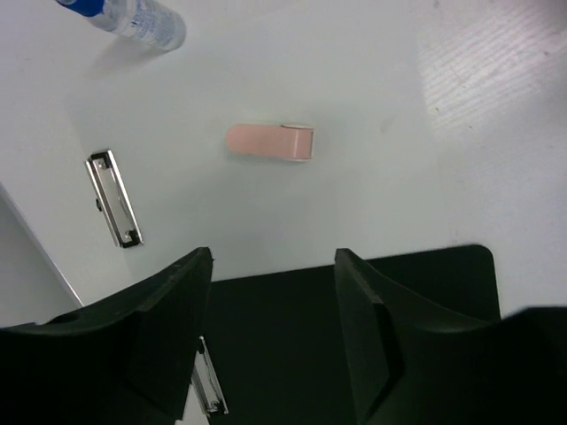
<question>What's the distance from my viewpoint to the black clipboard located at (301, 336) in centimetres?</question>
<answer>33.1 cm.</answer>
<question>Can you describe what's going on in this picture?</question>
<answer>A camera looks down past two dark gripper fingers at a pale work surface. A small pink object lies in the middle, with flat boards that have metal clips around it. Part of a clear plastic bottle shows near the edge of the view.</answer>
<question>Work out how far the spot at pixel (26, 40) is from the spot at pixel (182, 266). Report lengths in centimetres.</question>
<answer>33.7 cm.</answer>
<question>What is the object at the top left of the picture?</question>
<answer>It's a clear plastic bottle with a blue cap.</answer>
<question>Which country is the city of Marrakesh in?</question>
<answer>Morocco</answer>
